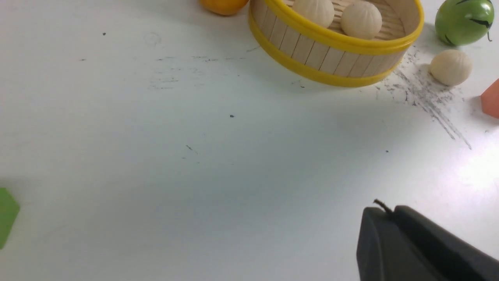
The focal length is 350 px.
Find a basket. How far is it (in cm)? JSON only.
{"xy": [338, 59], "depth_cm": 40.8}
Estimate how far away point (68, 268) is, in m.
0.260
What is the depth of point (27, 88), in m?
0.342
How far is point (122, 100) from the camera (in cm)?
35.7
